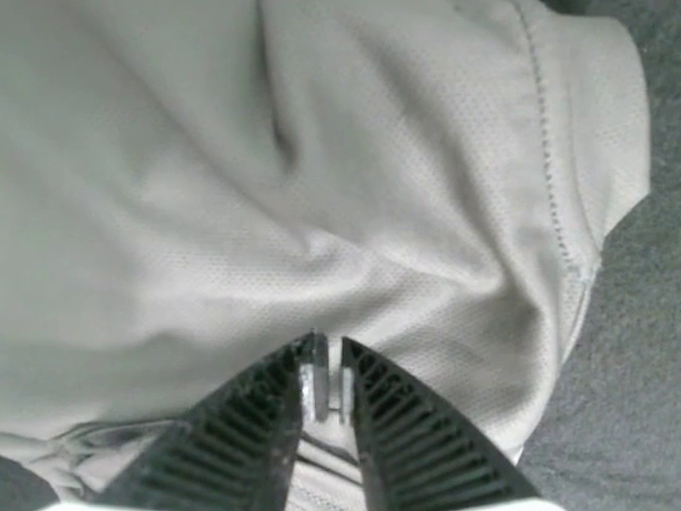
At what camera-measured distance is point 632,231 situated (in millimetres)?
167

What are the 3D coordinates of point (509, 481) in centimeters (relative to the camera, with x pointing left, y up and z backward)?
(-2.5, -3.4, -8.6)

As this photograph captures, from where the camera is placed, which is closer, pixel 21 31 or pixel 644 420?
pixel 21 31

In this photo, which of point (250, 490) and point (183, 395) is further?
point (183, 395)

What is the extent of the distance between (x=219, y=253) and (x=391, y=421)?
7.7 centimetres

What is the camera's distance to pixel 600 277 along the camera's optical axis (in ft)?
0.56

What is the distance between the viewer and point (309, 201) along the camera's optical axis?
151mm

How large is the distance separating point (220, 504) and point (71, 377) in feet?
0.35

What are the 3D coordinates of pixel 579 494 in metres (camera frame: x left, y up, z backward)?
(-0.083, -0.083, -0.198)

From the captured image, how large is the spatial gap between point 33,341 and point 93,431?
3.3 cm

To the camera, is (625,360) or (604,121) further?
(625,360)

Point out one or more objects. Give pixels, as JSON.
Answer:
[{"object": "sleeve", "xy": [574, 134]}]

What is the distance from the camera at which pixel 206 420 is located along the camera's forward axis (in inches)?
3.91

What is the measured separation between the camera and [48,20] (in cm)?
14.6

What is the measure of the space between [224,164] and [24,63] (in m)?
0.06

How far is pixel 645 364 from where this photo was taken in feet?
0.59

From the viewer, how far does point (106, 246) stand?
6.26 inches

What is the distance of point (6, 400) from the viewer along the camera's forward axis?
171 millimetres
